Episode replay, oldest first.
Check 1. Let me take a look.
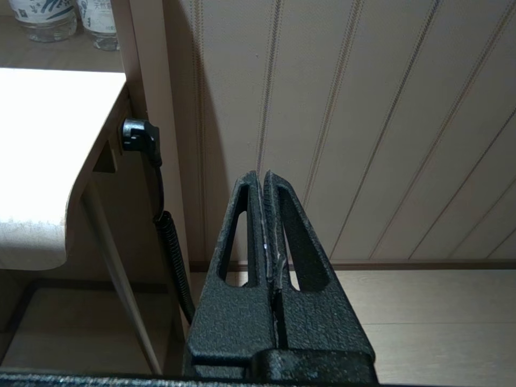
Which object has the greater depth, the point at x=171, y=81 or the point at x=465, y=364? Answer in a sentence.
Of the point at x=171, y=81 and the point at x=465, y=364, the camera is farther from the point at x=465, y=364.

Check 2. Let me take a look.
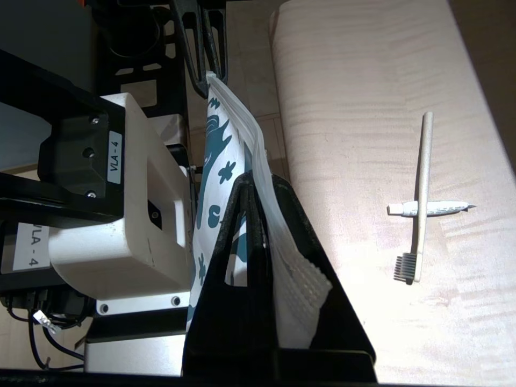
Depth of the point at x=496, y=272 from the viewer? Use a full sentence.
The camera's distance to the point at x=496, y=272 comes out to 12.7 in.

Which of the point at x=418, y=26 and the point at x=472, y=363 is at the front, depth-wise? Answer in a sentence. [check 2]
The nearer to the camera, of the point at x=418, y=26 and the point at x=472, y=363, is the point at x=472, y=363.

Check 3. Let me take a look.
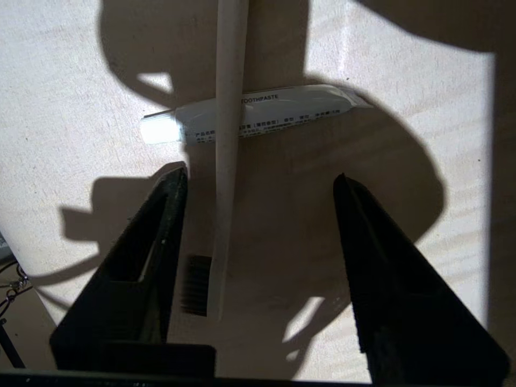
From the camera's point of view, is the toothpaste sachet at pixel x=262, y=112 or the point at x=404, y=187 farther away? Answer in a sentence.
For the point at x=404, y=187 versus the toothpaste sachet at pixel x=262, y=112, the deeper object is the point at x=404, y=187.

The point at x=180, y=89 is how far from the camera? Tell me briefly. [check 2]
The point at x=180, y=89 sits 21.3 in from the camera.

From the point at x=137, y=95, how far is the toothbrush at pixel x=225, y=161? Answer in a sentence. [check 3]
Measured in 3D, the distance from the point at x=137, y=95 to the toothbrush at pixel x=225, y=161 is 1.4 in.

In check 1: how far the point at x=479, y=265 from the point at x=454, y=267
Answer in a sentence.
distance from the point at x=479, y=265 to the point at x=454, y=267 is roughly 3.2 in

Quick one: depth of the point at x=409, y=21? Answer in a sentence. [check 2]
In camera coordinates, the point at x=409, y=21 has a depth of 16.4 in.

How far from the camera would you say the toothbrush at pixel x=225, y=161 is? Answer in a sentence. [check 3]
The distance between the lens and the toothbrush at pixel x=225, y=161 is 4.6 in.

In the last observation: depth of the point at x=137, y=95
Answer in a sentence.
The image puts the point at x=137, y=95 at a depth of 4.3 in.

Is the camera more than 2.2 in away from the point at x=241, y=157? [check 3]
Yes.

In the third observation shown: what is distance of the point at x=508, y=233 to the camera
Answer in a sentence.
The image puts the point at x=508, y=233 at a depth of 5.8 in.

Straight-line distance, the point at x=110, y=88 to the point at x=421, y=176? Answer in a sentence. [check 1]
The actual distance between the point at x=110, y=88 and the point at x=421, y=176 is close to 27.5 in.

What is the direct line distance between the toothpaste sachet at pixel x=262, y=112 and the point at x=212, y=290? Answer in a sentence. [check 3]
The distance separating the toothpaste sachet at pixel x=262, y=112 and the point at x=212, y=290 is roughly 2.8 in.

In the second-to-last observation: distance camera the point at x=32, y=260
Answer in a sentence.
Seen from the camera, the point at x=32, y=260 lies at a depth of 17.2 in.

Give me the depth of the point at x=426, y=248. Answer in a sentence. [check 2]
The distance between the lens and the point at x=426, y=248 is 13.2 in.

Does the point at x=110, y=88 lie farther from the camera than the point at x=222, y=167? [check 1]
No.

